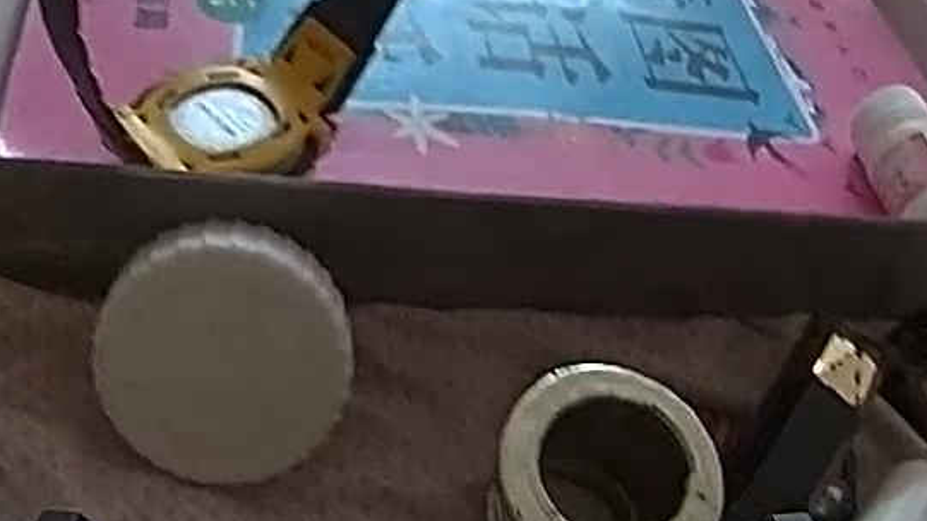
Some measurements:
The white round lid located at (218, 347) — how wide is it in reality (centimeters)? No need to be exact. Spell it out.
Five centimetres.
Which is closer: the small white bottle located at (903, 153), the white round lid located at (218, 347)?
The white round lid.
